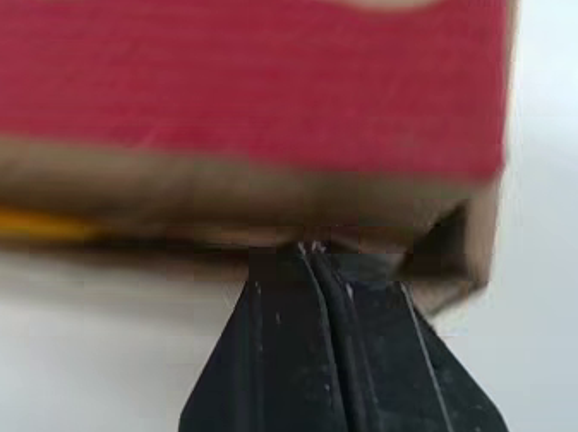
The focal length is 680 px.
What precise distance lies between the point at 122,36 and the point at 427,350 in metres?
0.058

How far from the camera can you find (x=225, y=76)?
0.287ft

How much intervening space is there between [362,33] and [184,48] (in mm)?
24

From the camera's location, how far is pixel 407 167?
0.275ft

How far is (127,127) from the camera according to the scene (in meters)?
0.088

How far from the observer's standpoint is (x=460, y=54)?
0.288 feet

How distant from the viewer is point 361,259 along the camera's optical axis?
0.078m

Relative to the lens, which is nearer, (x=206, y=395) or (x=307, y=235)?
(x=206, y=395)

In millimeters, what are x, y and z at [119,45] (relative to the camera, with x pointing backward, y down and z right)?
(-91, -23, -23)

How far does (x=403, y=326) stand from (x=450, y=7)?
45mm

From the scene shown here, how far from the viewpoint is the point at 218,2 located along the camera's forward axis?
0.300 feet

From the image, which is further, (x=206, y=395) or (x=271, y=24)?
(x=271, y=24)

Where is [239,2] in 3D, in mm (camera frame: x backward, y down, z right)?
(-91, -29, -7)

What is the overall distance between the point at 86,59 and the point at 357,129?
0.039 metres

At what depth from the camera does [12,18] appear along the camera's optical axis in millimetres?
95

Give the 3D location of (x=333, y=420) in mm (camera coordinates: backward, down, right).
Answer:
(-62, 19, 4)

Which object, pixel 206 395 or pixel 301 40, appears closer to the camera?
pixel 206 395

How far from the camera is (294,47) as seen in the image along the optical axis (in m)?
0.087

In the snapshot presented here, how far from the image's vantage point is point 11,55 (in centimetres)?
9.3
